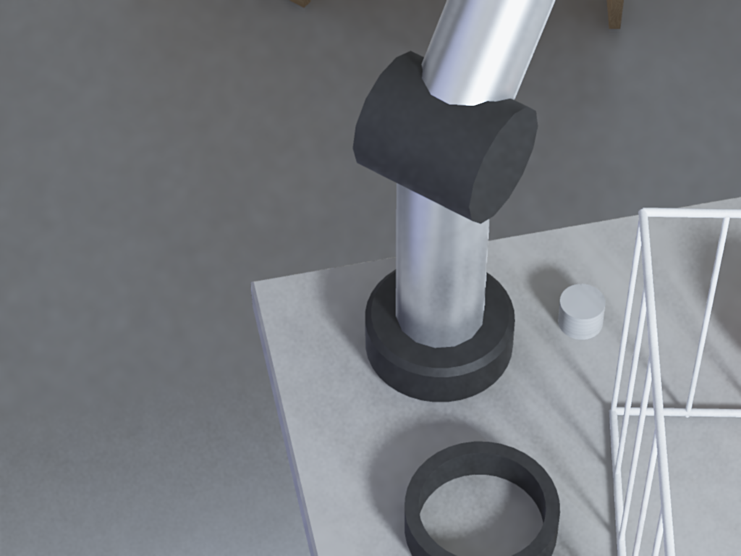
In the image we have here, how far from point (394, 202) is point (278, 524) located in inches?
17.63

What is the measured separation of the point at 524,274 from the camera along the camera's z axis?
1349mm

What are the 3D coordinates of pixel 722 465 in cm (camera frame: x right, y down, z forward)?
(21.8, 11.6, 125.3)

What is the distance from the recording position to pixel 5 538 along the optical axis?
2039 mm

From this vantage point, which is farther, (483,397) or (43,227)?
(43,227)

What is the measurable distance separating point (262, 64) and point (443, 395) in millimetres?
1244

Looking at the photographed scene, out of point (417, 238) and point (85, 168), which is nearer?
point (417, 238)

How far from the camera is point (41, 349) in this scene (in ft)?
7.181

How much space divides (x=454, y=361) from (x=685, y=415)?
150mm

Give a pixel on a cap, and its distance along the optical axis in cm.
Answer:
(581, 311), 130.2 cm

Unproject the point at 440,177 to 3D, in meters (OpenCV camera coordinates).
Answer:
(0.039, -0.056, 1.126)

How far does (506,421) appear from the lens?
1275 mm

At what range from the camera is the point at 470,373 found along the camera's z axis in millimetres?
1262

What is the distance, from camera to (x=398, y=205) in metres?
1.195

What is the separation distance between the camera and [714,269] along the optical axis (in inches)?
45.73

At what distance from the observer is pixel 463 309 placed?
1.244 metres

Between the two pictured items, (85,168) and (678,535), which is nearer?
(678,535)

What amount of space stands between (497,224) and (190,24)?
49.1cm
